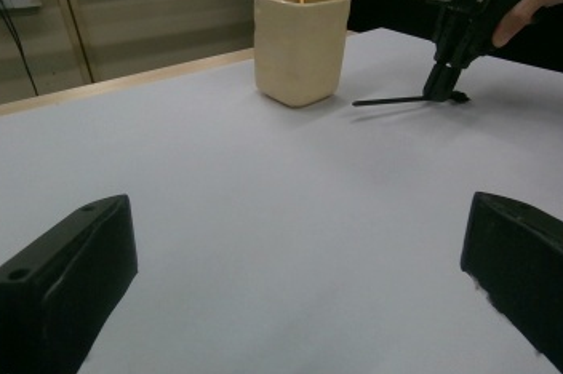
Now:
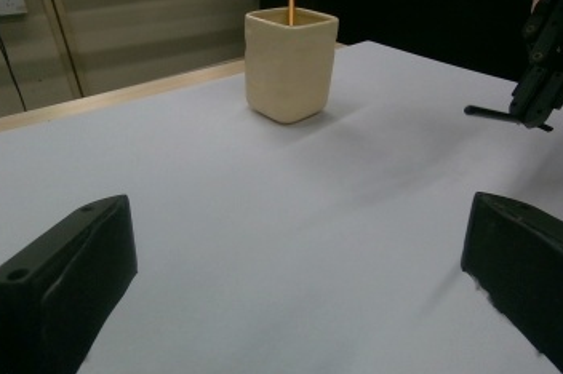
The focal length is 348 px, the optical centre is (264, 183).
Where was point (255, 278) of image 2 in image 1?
[260, 258]
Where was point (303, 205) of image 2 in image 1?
[311, 186]
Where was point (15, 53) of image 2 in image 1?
[29, 45]
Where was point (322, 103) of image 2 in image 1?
[333, 86]
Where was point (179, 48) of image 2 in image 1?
[191, 41]
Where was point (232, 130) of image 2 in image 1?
[241, 113]
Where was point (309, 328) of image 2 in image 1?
[316, 308]
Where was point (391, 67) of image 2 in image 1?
[405, 53]
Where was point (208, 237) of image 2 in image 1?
[214, 217]
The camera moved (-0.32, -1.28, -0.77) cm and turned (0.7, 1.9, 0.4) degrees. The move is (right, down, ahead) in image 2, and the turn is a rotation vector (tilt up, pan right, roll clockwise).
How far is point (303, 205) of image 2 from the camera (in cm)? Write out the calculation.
Match in image 1: (311, 186)
Lens distortion: small
Corrected for the turn = (311, 186) rotated by (-0.7, -1.9, -0.4) degrees = (299, 190)
Shift in y = 190 - 205 = -15 px
Pixels from centre = 190 - 183 = 7 px
Depth = (focal length · move down - pixels from centre · move ahead) / shift = (348 · (-1.28) - 7 · (-0.77)) / (-15) = (-445.44 - (-5.39)) / (-15) = -440.05 / (-15) = 29.3 cm
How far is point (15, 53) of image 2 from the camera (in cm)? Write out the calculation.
Match in image 1: (29, 45)
Lens distortion: small
Corrected for the turn = (29, 45) rotated by (-0.7, -1.9, -0.4) degrees = (12, 48)
Shift in y = 48 - 53 = -5 px, too small to triangulate
Depth ≈ 120.0 cm
